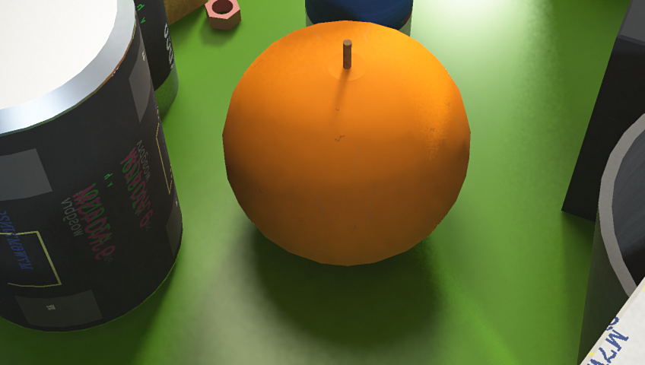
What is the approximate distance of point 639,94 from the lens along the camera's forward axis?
0.979ft

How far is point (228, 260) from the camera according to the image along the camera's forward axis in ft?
1.137

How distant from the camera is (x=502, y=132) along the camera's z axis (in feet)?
1.240

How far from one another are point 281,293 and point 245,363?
28 millimetres

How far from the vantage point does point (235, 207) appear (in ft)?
1.180

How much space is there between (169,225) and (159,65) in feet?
0.227

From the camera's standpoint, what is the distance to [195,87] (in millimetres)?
393

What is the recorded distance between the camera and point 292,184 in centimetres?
29.5

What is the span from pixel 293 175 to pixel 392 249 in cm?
4.2

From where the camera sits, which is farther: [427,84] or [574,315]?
[574,315]

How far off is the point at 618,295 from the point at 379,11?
17.9 cm

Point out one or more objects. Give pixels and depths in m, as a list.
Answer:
- nut [225, 18]: 0.405 m

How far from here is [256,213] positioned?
0.311 meters

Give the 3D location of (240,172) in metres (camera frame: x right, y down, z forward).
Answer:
(-0.025, -0.003, 0.308)

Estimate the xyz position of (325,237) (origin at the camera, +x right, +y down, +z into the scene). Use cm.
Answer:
(0.1, 1.7, 30.3)

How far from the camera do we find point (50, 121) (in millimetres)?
248

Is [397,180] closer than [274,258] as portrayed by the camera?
Yes

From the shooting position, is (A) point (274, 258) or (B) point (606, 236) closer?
(B) point (606, 236)
